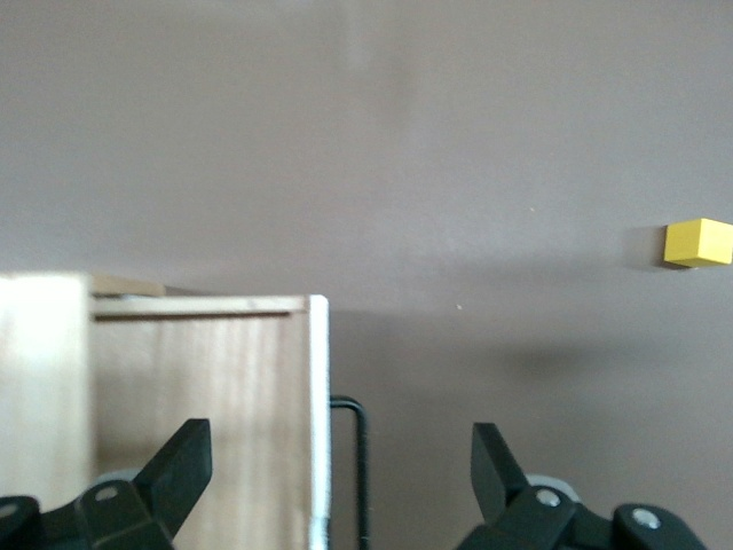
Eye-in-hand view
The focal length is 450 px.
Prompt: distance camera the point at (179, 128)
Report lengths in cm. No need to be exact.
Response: about 45 cm

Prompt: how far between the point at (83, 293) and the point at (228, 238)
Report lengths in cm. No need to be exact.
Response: about 22 cm

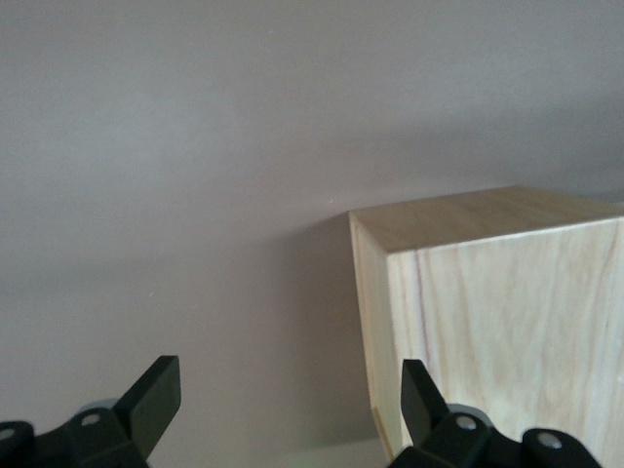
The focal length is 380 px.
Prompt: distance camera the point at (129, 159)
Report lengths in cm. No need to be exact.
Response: about 51 cm

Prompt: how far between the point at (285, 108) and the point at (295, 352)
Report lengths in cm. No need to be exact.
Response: about 37 cm

